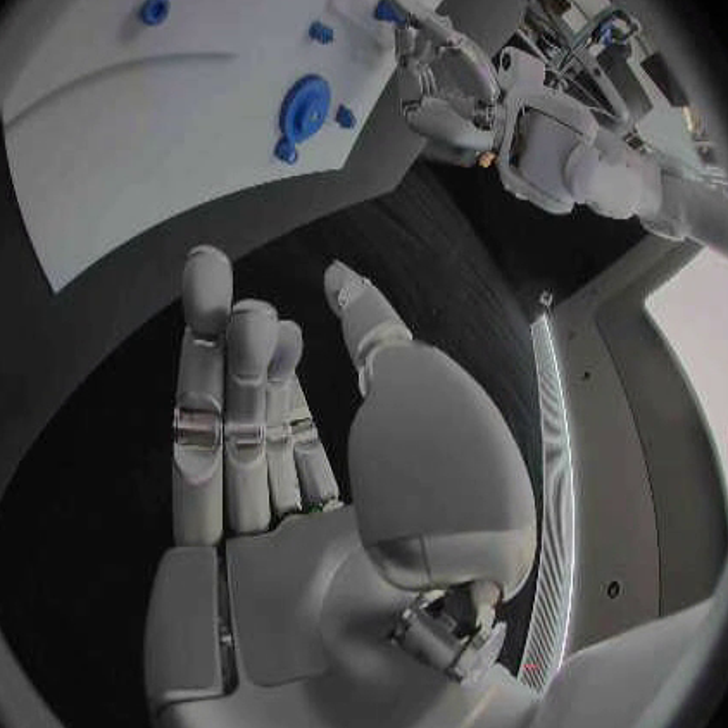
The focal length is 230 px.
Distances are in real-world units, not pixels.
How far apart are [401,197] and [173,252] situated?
179.3 centimetres

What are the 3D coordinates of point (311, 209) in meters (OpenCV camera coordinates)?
(-0.090, -0.222, 0.375)

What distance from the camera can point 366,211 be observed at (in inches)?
52.71

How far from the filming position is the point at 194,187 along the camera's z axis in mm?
143

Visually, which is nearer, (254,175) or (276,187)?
(254,175)

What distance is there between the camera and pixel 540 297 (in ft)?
7.744

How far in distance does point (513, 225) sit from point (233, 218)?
9.712 feet

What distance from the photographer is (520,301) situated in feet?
8.137

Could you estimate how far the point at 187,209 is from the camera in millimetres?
157

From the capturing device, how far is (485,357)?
1509 mm

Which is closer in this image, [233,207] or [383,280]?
[233,207]

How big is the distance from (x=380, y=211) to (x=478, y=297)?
952 millimetres

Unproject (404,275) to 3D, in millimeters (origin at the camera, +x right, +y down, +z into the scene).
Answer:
(239, -414, 1314)

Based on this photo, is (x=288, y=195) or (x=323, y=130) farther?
(x=288, y=195)

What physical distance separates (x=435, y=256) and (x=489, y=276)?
0.842 metres

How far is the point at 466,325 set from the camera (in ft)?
4.924

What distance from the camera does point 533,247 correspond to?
86.72 inches
